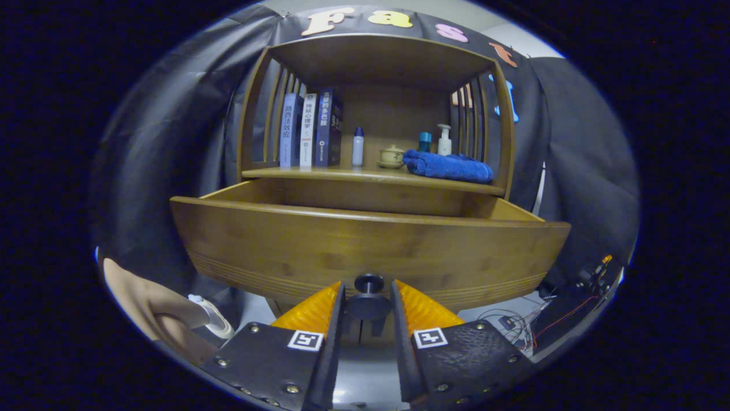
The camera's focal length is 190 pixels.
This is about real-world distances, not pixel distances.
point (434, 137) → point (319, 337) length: 704 mm.
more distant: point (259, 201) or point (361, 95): Point (361, 95).
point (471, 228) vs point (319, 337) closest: Point (319, 337).
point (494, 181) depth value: 339 mm.
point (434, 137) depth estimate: 608 mm.
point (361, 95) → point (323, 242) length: 660 mm.
